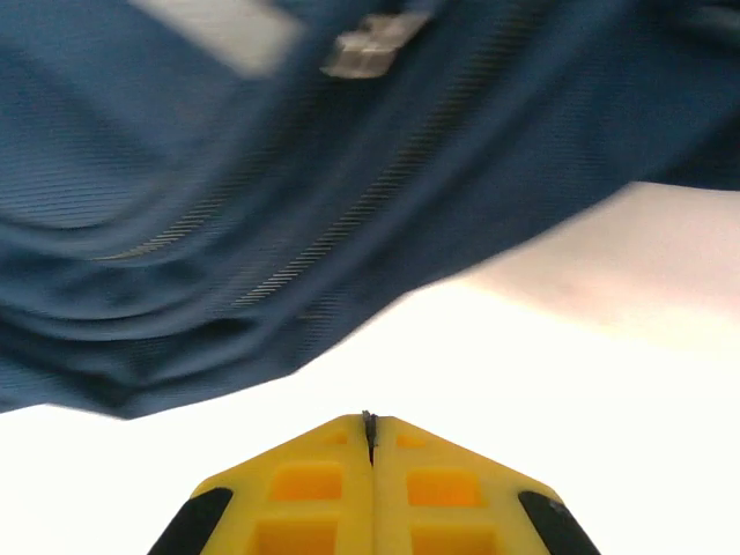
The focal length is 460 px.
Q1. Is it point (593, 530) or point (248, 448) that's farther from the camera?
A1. Point (248, 448) is further.

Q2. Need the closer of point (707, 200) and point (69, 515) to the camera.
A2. Point (707, 200), I think.

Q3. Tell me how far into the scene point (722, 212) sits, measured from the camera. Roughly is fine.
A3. Depth: 119 millimetres.

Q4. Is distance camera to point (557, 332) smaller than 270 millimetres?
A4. Yes

